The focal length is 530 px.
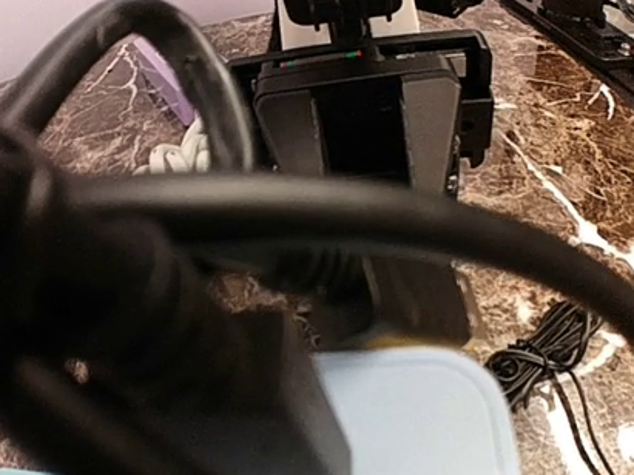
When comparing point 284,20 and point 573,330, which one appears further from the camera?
point 573,330

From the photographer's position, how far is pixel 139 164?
34.5 cm

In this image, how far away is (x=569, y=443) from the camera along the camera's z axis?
0.17 meters

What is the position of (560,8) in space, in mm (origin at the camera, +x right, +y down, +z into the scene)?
(232, -218, 436)

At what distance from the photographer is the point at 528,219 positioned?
26.3 cm

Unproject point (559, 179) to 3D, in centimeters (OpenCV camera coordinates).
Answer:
(14.1, -3.4, 28.5)

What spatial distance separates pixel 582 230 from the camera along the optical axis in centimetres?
25.3

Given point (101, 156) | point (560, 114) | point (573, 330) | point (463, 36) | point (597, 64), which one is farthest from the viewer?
point (597, 64)

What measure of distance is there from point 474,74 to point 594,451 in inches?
5.81

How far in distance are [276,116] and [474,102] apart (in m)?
0.07

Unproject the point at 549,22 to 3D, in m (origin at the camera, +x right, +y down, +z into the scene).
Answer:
(0.221, -0.205, 0.443)

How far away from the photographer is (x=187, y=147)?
272 millimetres

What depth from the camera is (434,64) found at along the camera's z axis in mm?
171

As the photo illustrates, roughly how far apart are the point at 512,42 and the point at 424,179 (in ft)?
1.15

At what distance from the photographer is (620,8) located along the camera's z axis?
0.43m

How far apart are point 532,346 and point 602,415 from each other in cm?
4.2

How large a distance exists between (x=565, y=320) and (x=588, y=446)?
6.0 cm

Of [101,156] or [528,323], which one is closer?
[528,323]

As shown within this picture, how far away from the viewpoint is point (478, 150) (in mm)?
207

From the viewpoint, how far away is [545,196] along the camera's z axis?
275mm

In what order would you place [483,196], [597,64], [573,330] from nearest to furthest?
[573,330]
[483,196]
[597,64]

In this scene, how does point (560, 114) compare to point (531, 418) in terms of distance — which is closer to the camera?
point (531, 418)

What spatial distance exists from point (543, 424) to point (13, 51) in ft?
2.35
